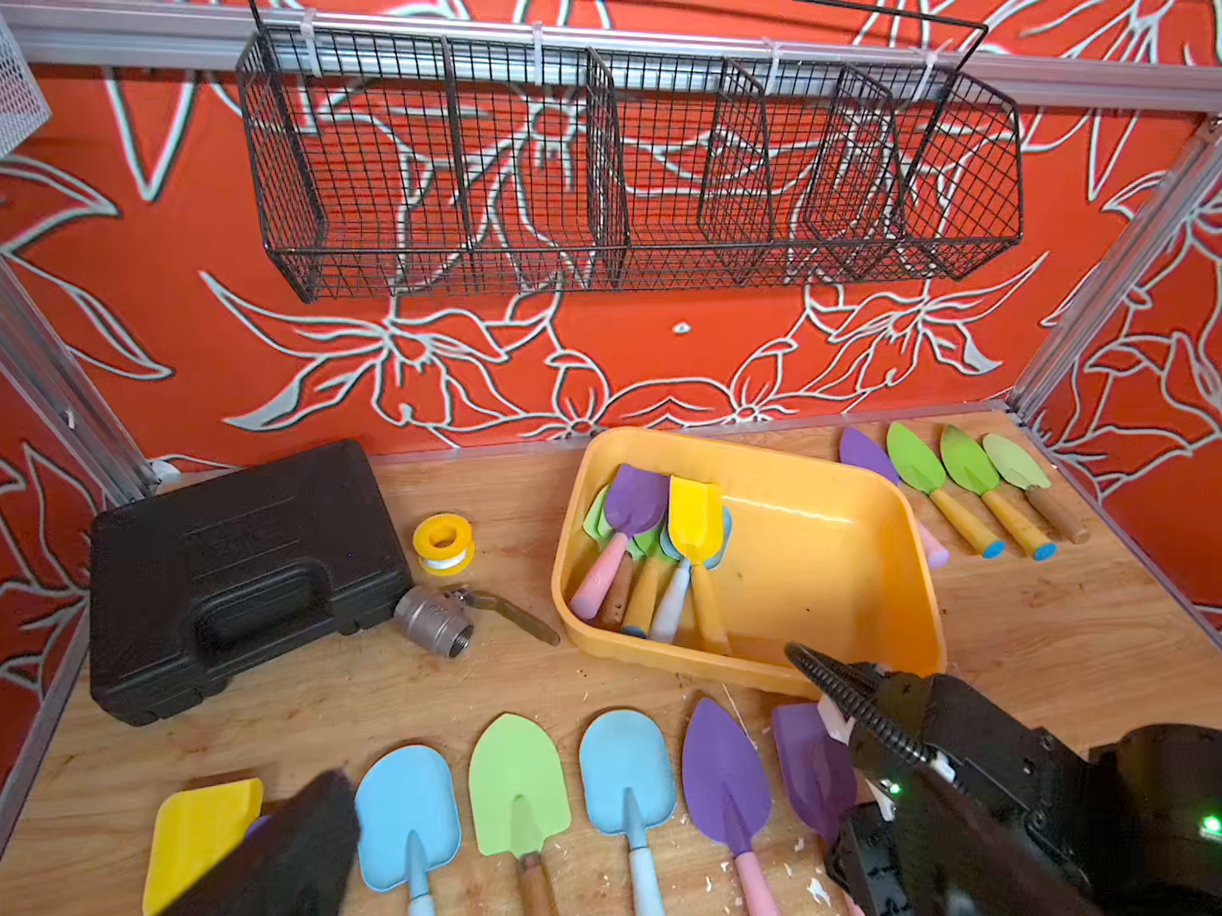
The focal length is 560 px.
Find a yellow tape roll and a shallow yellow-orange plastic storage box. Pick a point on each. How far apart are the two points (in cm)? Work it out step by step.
Yellow tape roll: pixel (444, 536), depth ~ 58.2 cm
Shallow yellow-orange plastic storage box: pixel (820, 577), depth ~ 60.9 cm
Offset across the image ~ 40.5 cm
Depth offset = 60.9 - 58.2 = 2.7 cm
Distance = sqrt(offset across the image**2 + depth offset**2) = sqrt(40.5**2 + 2.7**2) = 40.6 cm
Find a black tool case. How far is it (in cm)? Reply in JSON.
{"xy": [245, 564], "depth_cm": 48.1}
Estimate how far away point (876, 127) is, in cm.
53.7
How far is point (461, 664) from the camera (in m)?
0.513
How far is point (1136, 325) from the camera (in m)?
0.733
